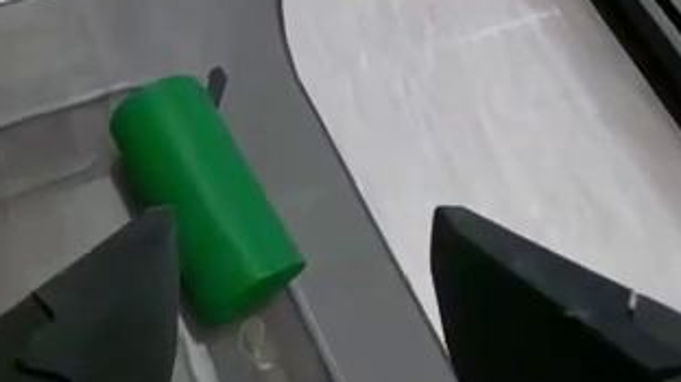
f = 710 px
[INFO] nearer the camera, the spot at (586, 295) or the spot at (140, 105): the spot at (586, 295)
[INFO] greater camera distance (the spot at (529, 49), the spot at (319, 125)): the spot at (529, 49)
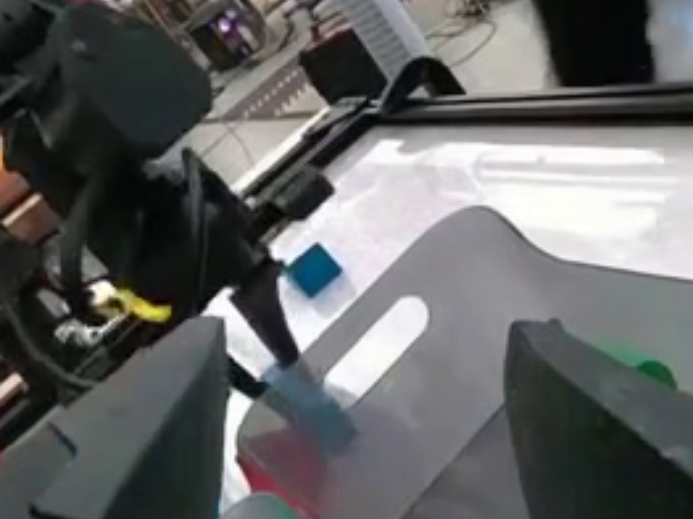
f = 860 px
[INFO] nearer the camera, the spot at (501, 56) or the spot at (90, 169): the spot at (90, 169)
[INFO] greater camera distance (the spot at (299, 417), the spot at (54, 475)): the spot at (299, 417)
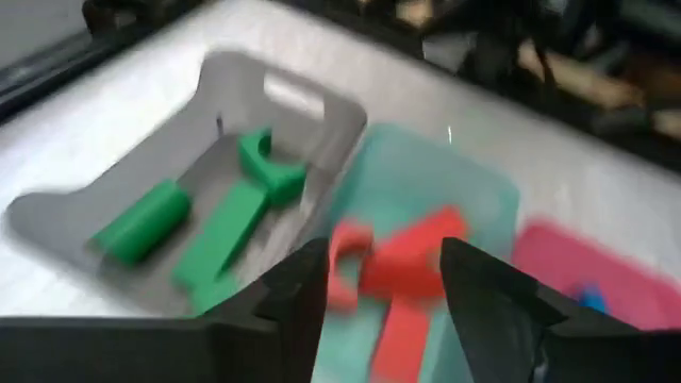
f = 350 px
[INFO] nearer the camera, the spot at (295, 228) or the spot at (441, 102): the spot at (295, 228)
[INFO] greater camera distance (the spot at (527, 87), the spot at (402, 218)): the spot at (527, 87)
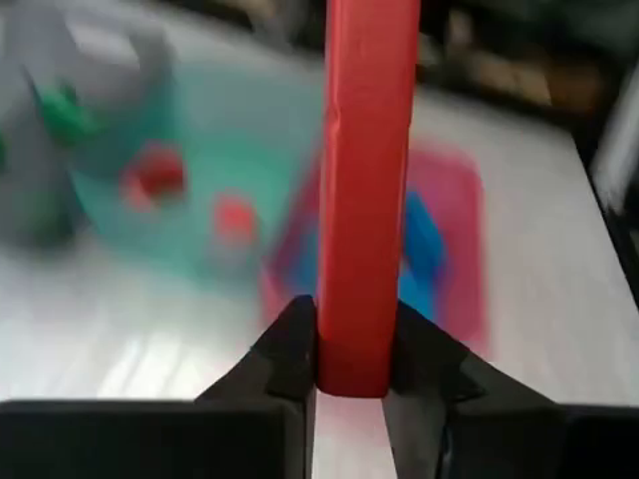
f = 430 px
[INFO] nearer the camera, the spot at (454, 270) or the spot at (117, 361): the spot at (117, 361)
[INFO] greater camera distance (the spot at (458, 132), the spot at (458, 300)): the spot at (458, 132)
